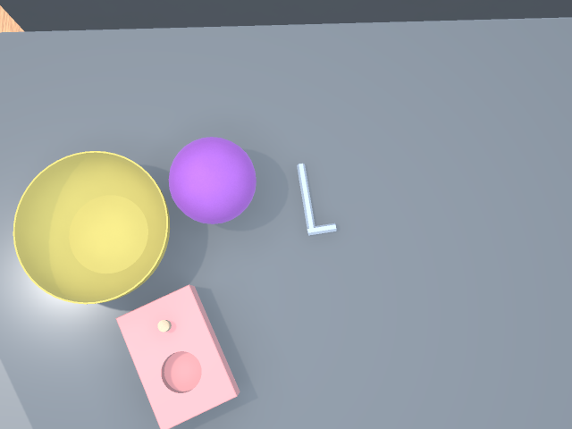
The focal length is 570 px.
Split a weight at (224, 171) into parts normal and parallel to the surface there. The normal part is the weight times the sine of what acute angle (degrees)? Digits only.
67
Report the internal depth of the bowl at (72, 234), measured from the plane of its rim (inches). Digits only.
1.4
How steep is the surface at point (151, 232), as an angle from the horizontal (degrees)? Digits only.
37
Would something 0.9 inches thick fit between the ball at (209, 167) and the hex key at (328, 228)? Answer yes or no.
Yes.
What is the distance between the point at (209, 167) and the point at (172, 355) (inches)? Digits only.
4.9
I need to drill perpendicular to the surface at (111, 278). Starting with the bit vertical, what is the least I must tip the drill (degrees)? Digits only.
39
